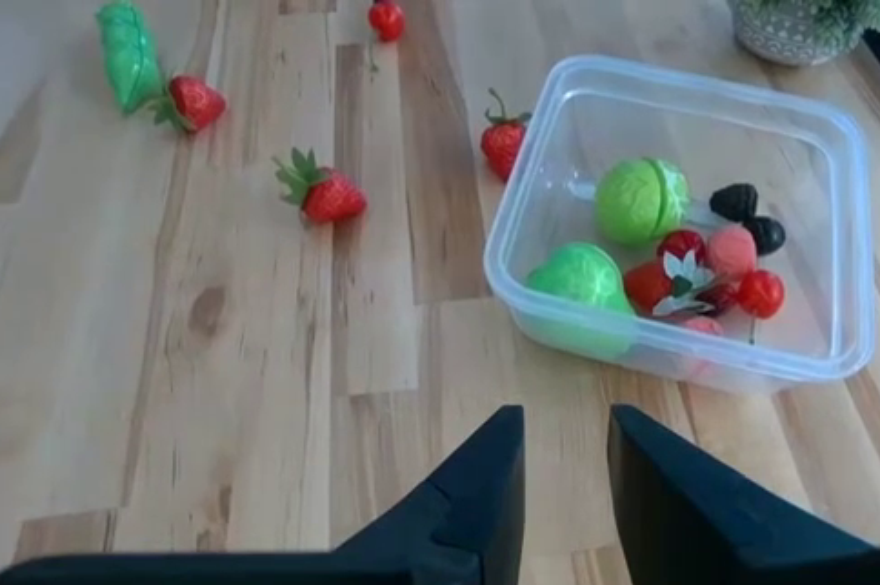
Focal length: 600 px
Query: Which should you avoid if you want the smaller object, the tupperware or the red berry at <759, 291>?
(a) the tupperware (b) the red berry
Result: (a)
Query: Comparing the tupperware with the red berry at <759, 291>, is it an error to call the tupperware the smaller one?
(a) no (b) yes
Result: (b)
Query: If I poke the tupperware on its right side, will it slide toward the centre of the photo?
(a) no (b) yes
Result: (b)
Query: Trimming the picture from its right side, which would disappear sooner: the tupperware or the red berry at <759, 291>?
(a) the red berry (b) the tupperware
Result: (a)
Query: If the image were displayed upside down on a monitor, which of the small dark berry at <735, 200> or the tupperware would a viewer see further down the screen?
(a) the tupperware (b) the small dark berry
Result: (a)
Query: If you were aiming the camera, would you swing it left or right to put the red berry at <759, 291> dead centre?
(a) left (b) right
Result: (b)
